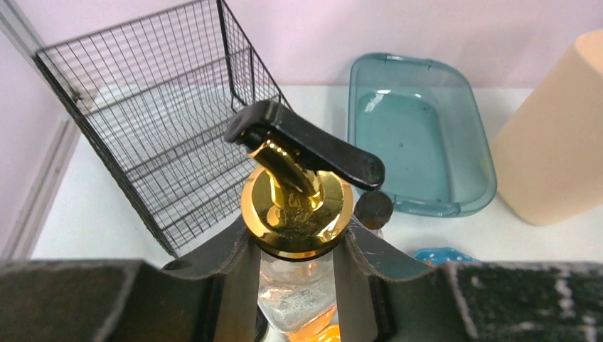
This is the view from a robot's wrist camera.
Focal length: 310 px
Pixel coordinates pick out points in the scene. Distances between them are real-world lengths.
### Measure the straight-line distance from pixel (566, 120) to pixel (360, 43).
The distance is about 0.379 metres.

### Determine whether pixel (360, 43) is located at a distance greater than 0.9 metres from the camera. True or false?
false

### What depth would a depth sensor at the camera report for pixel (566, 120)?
That's 0.427 metres.

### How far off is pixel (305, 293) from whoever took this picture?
Somewhere near 0.149 metres.

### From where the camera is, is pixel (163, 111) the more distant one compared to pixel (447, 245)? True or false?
true

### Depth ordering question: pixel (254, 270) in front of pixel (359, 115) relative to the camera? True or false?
true

